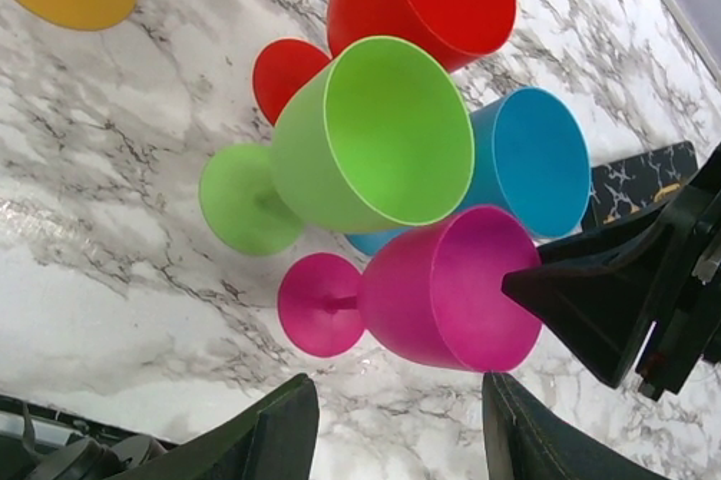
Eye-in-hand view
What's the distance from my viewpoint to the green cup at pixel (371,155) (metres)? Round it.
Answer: roughly 0.31 metres
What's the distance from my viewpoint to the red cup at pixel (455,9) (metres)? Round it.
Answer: roughly 0.31 metres
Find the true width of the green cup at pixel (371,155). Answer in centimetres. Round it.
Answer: roughly 7 centimetres
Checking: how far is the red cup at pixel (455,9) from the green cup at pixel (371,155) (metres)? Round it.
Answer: roughly 0.09 metres
